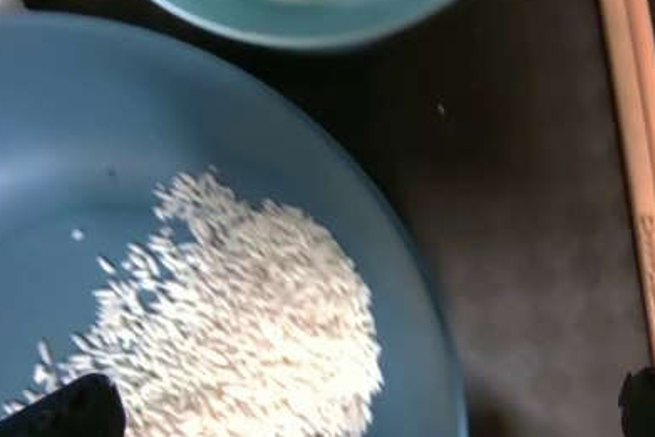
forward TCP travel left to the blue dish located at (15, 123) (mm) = 70
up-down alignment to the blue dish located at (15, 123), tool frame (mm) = 29 up
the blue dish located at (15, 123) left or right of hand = left
